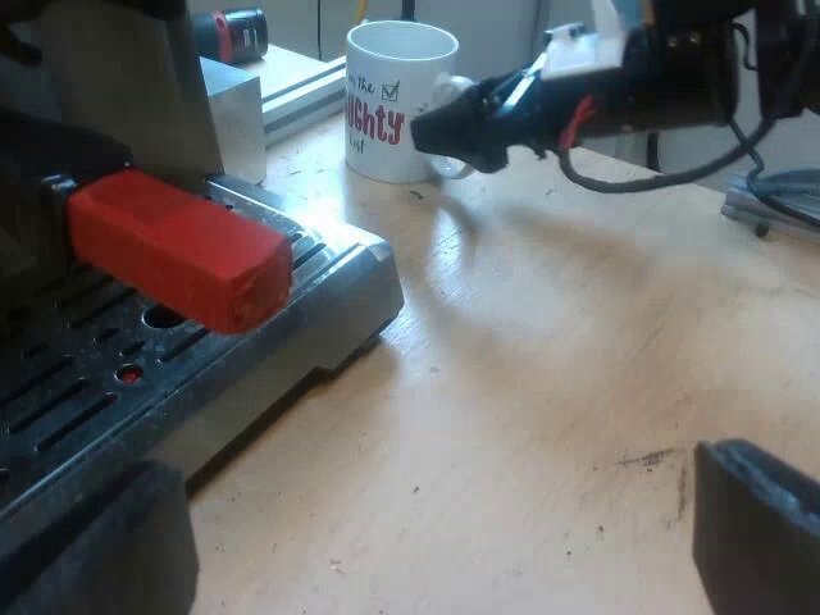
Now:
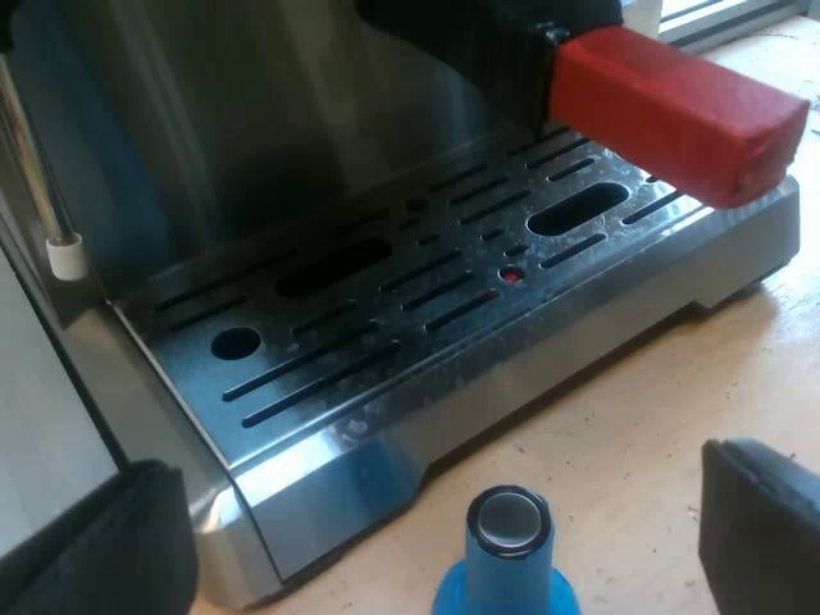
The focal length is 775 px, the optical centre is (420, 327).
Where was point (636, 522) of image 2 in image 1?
[285, 589]
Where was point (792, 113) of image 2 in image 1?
[275, 249]
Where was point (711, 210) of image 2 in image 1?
[317, 283]
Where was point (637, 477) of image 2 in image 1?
[284, 545]
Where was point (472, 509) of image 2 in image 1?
out of view
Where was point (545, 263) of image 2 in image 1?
[164, 356]
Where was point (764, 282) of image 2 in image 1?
[381, 334]
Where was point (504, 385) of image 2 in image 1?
hidden
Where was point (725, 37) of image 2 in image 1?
[331, 111]
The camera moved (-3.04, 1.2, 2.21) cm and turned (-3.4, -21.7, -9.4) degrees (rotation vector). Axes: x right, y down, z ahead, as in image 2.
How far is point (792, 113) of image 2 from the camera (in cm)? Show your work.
In image 1: (275, 249)
Lens distortion: small
With the camera's turn undone = (275, 249) rotated by (3.4, 21.7, 9.4) degrees = (590, 203)
Parallax in x = 590 - 792 = -202 px
Pixels from centre = 590 - 420 = 170 px
Depth = (focal length * move right - pixels from centre * move ahead) / parallax = (775 * (-3.04) - 170 * 2.21) / (-202) = (-2356 - 375.7) / (-202) = -2731.7 / (-202) = 13.5 cm
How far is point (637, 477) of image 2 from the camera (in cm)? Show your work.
In image 1: (284, 545)
Lens distortion: small
With the camera's turn undone = (284, 545) rotated by (3.4, 21.7, 9.4) degrees = (550, 495)
Parallax in x = 550 - 637 = -87 px
Pixels from centre = 550 - 420 = 130 px
Depth = (focal length * move right - pixels from centre * move ahead) / parallax = (775 * (-3.04) - 130 * 2.21) / (-87) = (-2356 - 287.3) / (-87) = -2643.3 / (-87) = 30.4 cm
